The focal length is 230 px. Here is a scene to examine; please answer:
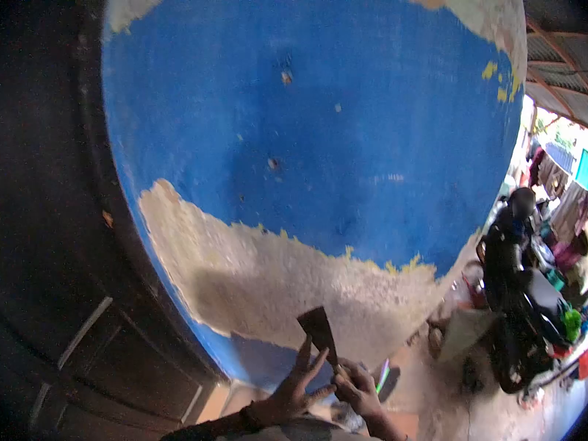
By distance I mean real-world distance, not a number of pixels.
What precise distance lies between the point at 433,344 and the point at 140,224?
1.798 m

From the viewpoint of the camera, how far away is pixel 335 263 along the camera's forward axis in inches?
12.66

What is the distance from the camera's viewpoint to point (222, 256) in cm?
38.8

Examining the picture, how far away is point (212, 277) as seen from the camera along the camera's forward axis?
44.8cm

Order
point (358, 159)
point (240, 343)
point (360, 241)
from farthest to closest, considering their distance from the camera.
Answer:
point (240, 343)
point (360, 241)
point (358, 159)

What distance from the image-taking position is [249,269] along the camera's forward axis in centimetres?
38.5

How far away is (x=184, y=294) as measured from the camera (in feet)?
1.791

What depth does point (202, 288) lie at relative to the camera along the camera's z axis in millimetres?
494

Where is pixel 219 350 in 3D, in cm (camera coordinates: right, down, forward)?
(-29.8, 52.7, 77.1)

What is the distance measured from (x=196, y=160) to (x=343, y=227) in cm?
21.8

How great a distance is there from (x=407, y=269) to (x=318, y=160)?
0.651ft

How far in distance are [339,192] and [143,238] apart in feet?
1.384

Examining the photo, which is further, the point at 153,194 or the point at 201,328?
the point at 201,328

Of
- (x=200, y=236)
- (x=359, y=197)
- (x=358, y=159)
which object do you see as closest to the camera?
(x=358, y=159)

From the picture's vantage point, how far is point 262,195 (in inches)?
11.38

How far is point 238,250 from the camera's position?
0.364m

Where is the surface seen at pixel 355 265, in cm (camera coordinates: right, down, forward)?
(8.8, 6.5, 31.3)

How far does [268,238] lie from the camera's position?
33.0 cm

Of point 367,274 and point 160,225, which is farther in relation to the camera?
point 160,225

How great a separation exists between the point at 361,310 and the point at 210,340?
637 mm

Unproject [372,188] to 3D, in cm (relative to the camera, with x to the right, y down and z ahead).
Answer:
(8.8, -3.5, 24.3)

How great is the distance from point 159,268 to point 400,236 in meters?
0.517

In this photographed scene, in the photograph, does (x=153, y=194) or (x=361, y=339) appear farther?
(x=361, y=339)
